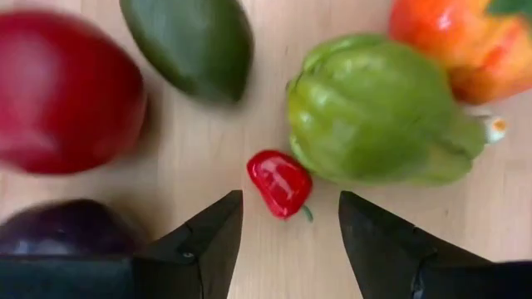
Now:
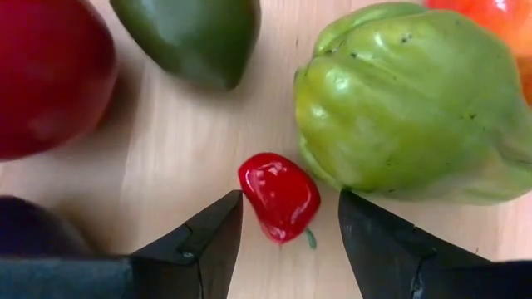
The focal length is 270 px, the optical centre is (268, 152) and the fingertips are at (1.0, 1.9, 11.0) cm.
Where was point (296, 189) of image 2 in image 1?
[292, 177]
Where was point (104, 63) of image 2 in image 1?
[137, 93]
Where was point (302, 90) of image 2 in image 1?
[292, 103]
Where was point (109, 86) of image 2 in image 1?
[142, 109]
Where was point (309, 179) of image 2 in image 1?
[302, 169]
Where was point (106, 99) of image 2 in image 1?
[141, 119]
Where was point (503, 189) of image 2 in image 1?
[447, 173]
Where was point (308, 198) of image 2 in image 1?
[303, 183]
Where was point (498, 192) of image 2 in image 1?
[444, 175]
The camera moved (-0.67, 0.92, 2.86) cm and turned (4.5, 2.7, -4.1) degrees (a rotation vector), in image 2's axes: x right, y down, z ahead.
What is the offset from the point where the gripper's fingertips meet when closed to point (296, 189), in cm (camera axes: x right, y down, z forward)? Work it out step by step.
Same point in image 1: (292, 177)
Lens distortion: small
Without the rotation = (292, 177) rotated by (-4.5, -2.7, 4.1) degrees = (277, 200)
Shift in x = 277 − 296 = -19 px
Pixels from centre = 277 − 268 = 9 px
Depth = (focal length × move right − pixels from centre × move ahead) ÷ shift = (270 × (-0.67) − 9 × 2.86) ÷ (-19) = (-180.9 − 25.74) ÷ (-19) = -206.64 ÷ (-19) = 10.9 cm
Right of the camera = (x − centre x) × depth ÷ focal length = (296 − 268) × 10.9 ÷ 270 = 1.1 cm
Down from the camera = (y − centre y) × depth ÷ focal length = (189 − 152) × 10.9 ÷ 270 = 1.5 cm
From the fingertips = (right, down, depth) − fingertips = (1.1, 1.5, 10.9) − (1.0, 1.9, 11.0) = (0.1, -0.4, -0.1) cm
Would the fingertips close on that exact spot? yes
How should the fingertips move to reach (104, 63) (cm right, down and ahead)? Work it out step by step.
Same point in image 1: (137, 93)
Lens distortion: small
Without the rotation = (137, 93) rotated by (-4.5, -2.7, 4.1) degrees = (127, 104)
Shift in y = 104 − 63 = 41 px
Pixels from centre = 104 − 152 = -48 px
Depth = (focal length × move down − pixels from centre × move ahead) ÷ shift = (270 × 0.92 − (-48) × 2.86) ÷ 41 = (248.4 − (-137.28)) ÷ 41 = 385.68 ÷ 41 = 9.4 cm
Right of the camera = (x − centre x) × depth ÷ focal length = (104 − 268) × 9.4 ÷ 270 = -5.7 cm
Down from the camera = (y − centre y) × depth ÷ focal length = (63 − 152) × 9.4 ÷ 270 = -3.1 cm
From the fingertips = (right, down, depth) − fingertips = (-5.7, -3.1, 9.4) − (1.0, 1.9, 11.0) = (-6.7, -5.0, -1.6) cm
Would the fingertips close on that exact spot? no
